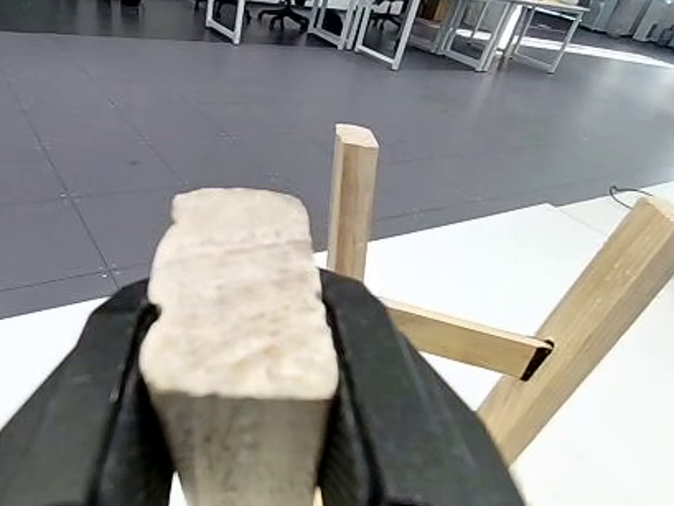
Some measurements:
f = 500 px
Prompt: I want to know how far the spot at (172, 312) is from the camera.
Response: Approximately 0.07 m.

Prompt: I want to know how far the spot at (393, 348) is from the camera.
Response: Approximately 0.06 m.

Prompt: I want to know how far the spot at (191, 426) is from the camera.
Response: Approximately 0.06 m.

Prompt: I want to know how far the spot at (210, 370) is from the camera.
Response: Approximately 0.06 m.

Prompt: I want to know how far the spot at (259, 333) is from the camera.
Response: Approximately 0.06 m.

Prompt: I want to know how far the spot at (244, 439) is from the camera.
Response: Approximately 0.06 m.

